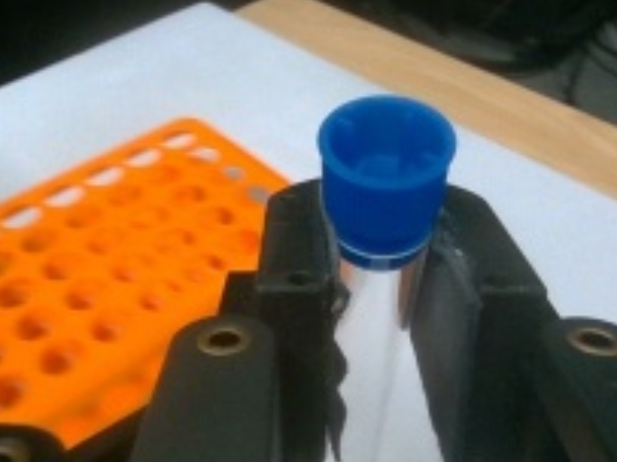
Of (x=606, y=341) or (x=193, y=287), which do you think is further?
(x=193, y=287)

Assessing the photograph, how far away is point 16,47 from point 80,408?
3.327 feet

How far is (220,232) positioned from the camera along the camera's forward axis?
11.89 inches

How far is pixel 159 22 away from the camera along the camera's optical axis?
56.3 centimetres

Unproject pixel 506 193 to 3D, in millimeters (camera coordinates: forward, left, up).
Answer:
(387, -116, 23)

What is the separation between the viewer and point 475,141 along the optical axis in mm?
423

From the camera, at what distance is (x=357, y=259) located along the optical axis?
79 mm

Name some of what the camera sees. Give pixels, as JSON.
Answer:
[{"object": "clear tube", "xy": [363, 341]}]

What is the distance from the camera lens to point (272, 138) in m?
0.435

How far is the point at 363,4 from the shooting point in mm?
1561

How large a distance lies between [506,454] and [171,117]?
408 mm

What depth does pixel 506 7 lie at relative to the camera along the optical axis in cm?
148.7

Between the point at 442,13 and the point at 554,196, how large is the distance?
1.271 metres

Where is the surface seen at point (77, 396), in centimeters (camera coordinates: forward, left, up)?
(24.6, 8.5, -6.1)

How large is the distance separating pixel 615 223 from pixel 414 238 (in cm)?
32.8

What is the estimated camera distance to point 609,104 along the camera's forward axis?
1549mm

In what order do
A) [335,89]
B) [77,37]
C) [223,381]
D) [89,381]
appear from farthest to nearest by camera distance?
1. [77,37]
2. [335,89]
3. [89,381]
4. [223,381]

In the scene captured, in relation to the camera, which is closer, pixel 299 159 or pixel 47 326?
pixel 47 326
